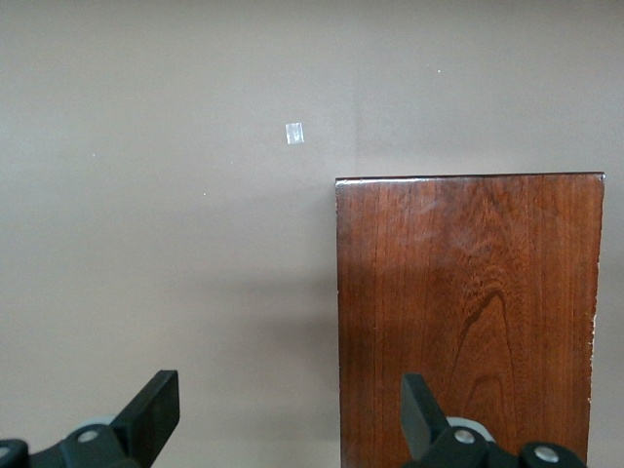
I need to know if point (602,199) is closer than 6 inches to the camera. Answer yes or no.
No.
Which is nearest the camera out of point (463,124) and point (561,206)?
Point (561,206), by the look of it.
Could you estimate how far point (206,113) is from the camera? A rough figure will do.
Estimated at 22 inches.
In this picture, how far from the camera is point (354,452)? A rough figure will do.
16 inches, roughly.
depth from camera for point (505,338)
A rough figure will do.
That's 15 inches.
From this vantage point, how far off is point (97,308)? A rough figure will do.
Estimated at 24 inches.
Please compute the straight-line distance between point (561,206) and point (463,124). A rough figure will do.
Straight line: 9 inches.
